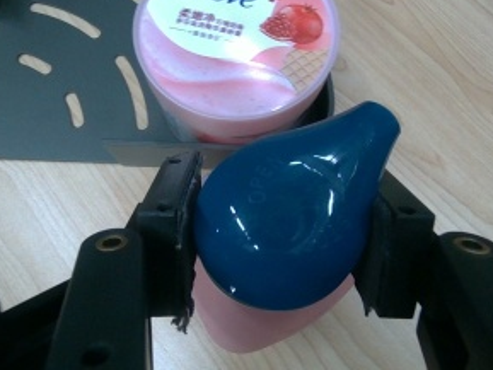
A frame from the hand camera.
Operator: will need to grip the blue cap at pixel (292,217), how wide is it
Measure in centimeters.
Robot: Close to 4.4 cm.
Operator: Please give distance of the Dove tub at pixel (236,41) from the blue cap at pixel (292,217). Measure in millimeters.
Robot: The distance is about 112 mm.
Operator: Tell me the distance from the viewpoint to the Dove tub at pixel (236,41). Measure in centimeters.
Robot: Roughly 16.9 cm from the viewpoint.
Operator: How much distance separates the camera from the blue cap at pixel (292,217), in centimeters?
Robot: I'd say 8.1 cm.
